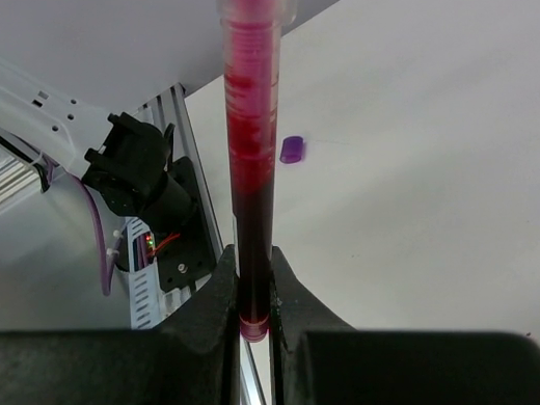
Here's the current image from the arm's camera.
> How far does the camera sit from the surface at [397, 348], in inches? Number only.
1.3
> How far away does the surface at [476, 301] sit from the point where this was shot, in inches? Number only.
12.4
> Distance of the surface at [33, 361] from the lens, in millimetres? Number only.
33
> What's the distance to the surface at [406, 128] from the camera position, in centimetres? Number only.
44.1
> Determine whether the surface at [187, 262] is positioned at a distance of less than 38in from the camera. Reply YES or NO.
YES
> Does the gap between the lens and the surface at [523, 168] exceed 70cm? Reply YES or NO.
NO
